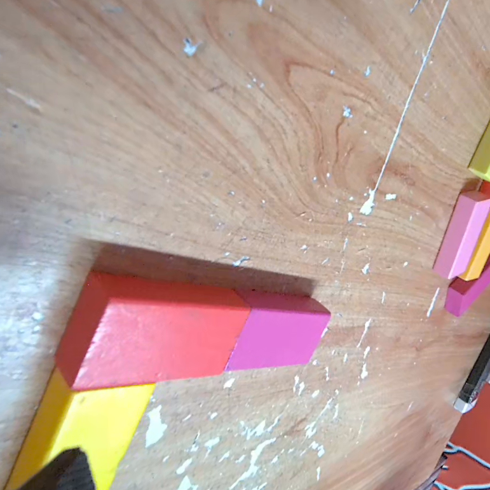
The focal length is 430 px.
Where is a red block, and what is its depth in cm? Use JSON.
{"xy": [148, 331], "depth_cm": 13.5}
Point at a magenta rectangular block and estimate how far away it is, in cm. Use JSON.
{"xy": [475, 204], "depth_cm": 30.0}
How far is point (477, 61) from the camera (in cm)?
24.7
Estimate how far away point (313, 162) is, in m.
0.181
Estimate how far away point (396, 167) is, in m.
0.230
